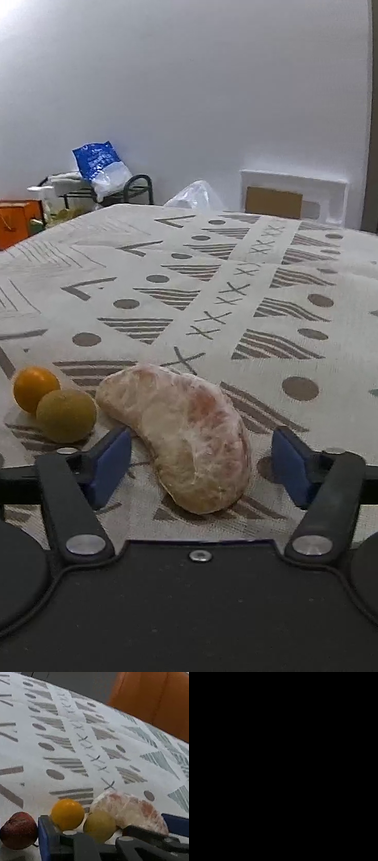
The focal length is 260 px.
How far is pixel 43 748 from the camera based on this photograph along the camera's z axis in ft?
0.88

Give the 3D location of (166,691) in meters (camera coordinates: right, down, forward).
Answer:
(0.263, -0.253, 0.855)

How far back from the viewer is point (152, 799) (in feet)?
1.00

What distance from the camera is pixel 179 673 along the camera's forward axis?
873mm

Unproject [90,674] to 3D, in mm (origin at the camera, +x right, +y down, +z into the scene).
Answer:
(-7, -613, 1679)

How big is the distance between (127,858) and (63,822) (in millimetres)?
110

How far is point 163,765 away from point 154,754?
0.081 feet

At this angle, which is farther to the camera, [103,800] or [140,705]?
[140,705]

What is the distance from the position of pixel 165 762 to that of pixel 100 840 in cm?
26.4

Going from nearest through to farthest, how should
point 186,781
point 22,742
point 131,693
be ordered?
point 22,742, point 186,781, point 131,693

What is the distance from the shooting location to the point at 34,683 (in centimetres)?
43.1

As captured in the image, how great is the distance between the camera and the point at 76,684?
5.561 ft

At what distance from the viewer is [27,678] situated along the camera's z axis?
1.430 feet

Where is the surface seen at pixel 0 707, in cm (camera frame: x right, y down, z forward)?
(-11.5, -7.5, 30.1)

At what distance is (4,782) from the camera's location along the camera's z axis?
0.648 ft

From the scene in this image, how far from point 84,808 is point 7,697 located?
0.658 ft

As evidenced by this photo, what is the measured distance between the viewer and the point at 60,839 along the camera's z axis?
4.23 inches

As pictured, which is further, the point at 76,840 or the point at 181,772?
the point at 181,772

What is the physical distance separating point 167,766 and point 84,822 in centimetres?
24.6

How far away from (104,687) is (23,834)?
1734mm

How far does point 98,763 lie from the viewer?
0.987 ft

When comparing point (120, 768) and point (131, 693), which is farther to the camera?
point (131, 693)

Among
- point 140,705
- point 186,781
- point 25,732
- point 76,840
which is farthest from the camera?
point 140,705
